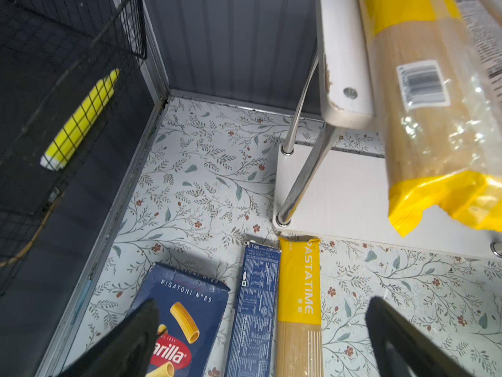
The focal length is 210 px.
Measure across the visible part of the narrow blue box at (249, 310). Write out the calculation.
True size ≈ 7.0 cm
Edges: (235, 308), (274, 314)
Apparent size = √((274 − 235)² + (314 − 308)²) = 39 px
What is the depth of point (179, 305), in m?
0.34
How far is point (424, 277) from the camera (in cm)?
46.6
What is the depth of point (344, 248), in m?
0.47
